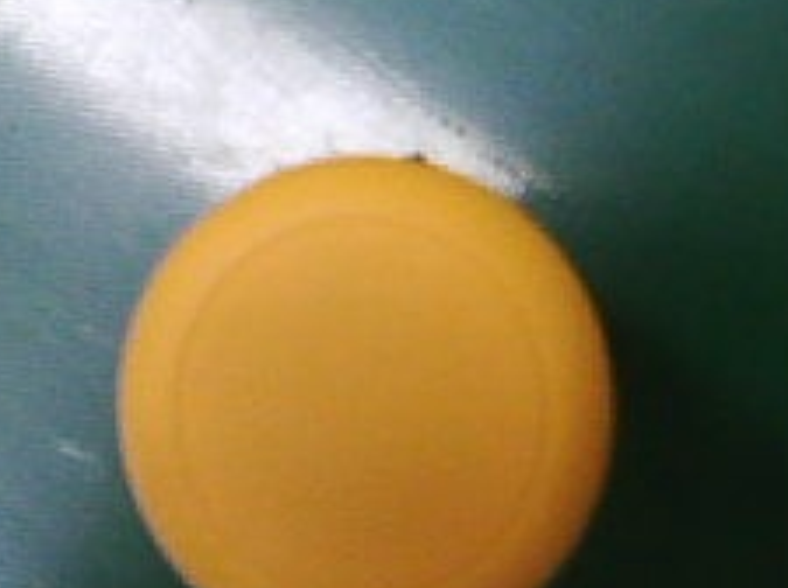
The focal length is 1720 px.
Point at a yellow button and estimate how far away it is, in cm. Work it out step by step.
Location: (365, 365)
Endpoints: (120, 409), (611, 409)
Span in the image = 611 - 120 = 491 px
Actual span ≈ 4.2 cm
Distance from the camera = focal length · actual span / span in the image = 1720 · 4.2 / 491 = 14.7 cm
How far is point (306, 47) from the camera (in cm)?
21.0
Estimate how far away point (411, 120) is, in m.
0.209
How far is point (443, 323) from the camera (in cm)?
14.4
